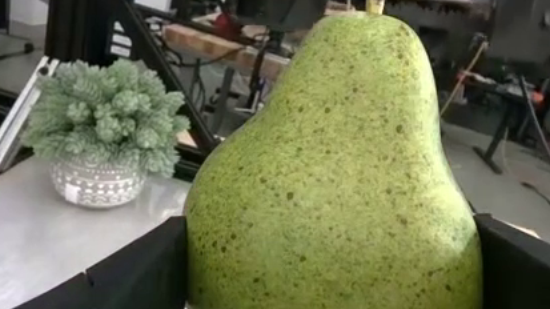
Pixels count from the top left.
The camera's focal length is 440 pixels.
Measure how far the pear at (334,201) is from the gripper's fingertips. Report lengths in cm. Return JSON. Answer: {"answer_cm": 2.5}
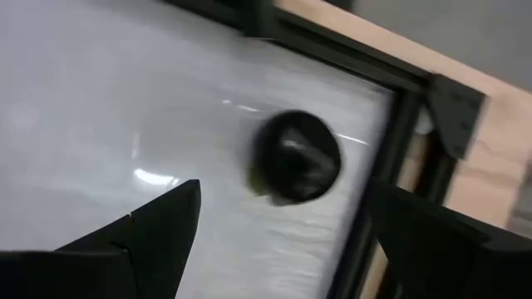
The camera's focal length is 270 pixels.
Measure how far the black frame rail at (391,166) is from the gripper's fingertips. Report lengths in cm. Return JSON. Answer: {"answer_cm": 15.2}
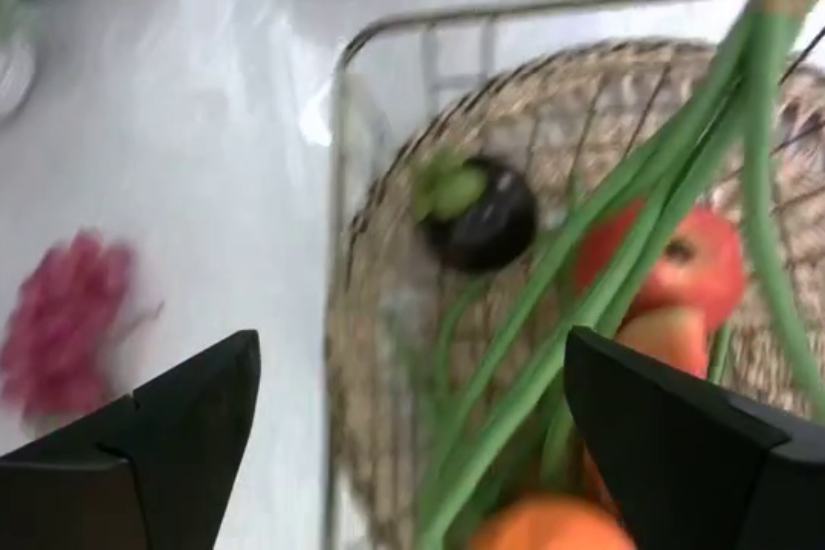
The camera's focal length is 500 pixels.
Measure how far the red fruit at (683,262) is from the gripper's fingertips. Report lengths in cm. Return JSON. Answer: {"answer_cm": 15.5}
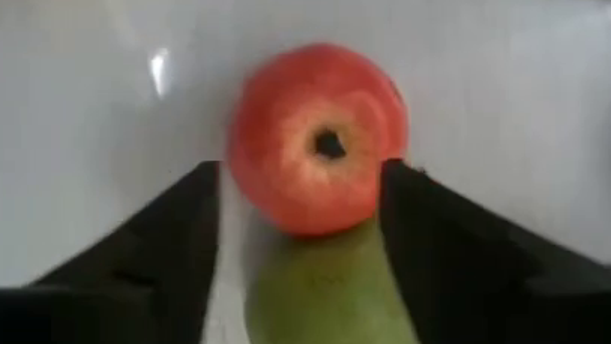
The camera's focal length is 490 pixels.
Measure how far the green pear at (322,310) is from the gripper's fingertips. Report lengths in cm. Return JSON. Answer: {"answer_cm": 7.9}
